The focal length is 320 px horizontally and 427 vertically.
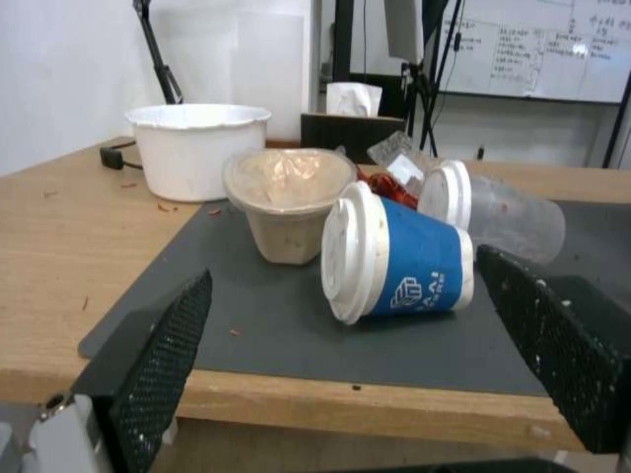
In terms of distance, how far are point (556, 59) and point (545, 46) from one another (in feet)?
0.410

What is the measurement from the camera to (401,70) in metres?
2.519

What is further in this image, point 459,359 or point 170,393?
point 459,359

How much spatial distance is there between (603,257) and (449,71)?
7.495 ft

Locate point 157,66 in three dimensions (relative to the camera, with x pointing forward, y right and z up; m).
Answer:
(0.660, -0.319, 0.275)

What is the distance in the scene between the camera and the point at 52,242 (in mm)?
376

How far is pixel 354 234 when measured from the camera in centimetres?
23.9

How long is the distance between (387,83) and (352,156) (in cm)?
199.3

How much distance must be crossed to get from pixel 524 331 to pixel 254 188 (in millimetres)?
328

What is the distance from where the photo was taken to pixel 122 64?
2.547 feet

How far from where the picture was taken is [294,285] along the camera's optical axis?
322 millimetres

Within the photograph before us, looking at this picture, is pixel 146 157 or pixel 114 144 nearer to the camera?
pixel 146 157

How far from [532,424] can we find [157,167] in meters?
0.477

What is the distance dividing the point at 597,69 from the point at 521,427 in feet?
10.477

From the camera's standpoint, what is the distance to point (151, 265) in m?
0.344

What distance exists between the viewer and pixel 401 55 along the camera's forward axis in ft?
4.637

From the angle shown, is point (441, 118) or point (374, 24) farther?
point (441, 118)

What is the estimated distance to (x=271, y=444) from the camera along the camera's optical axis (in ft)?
3.675

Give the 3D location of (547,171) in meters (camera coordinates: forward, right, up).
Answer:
(0.764, 0.559, 0.132)

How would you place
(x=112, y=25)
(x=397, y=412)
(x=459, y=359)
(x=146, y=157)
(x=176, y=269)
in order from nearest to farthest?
1. (x=397, y=412)
2. (x=459, y=359)
3. (x=176, y=269)
4. (x=146, y=157)
5. (x=112, y=25)

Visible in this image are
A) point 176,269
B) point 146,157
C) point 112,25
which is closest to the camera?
point 176,269

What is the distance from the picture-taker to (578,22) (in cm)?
231.6

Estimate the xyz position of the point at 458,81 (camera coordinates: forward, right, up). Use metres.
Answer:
(2.395, 1.083, 0.915)
